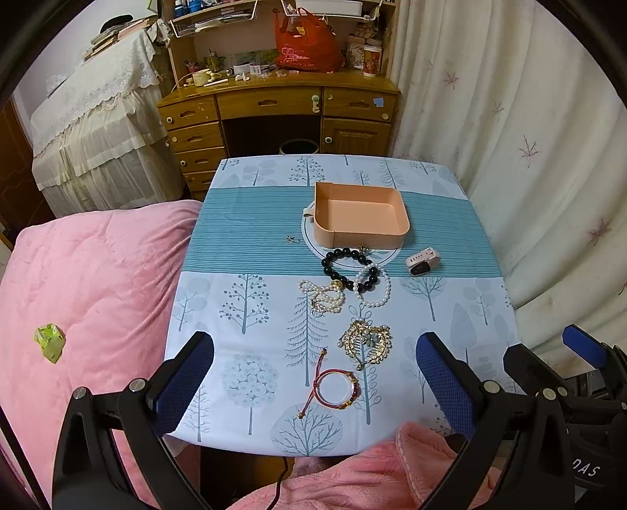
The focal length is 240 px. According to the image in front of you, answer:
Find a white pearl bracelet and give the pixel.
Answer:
(374, 288)

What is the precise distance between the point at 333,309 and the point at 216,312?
7.64 inches

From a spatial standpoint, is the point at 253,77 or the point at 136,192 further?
the point at 136,192

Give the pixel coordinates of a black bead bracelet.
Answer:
[345, 267]

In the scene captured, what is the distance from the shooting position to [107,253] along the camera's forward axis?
583 mm

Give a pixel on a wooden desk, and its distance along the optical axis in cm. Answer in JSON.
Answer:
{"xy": [274, 110], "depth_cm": 94.3}

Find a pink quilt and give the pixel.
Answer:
(78, 294)

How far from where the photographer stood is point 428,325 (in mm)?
363

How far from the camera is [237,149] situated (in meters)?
1.236

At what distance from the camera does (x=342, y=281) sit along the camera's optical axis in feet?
1.308

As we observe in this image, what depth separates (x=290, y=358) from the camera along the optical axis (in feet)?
1.114

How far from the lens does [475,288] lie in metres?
0.396

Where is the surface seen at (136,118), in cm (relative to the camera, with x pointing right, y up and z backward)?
(-91.5, 77.1, -82.8)

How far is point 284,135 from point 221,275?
130.6cm

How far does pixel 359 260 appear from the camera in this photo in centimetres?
41.9

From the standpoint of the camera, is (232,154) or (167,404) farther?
(232,154)

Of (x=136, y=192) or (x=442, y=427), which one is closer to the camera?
(x=442, y=427)

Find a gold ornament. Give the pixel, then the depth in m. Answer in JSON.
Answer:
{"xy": [366, 341], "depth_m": 0.352}

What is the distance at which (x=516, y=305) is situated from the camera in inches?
14.43

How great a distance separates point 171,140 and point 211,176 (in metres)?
0.343

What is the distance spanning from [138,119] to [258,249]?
1.165 m

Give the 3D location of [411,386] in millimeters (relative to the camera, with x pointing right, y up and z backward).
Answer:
(151, -183, -313)

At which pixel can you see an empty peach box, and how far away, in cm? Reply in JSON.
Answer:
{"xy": [361, 218], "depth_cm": 48.0}
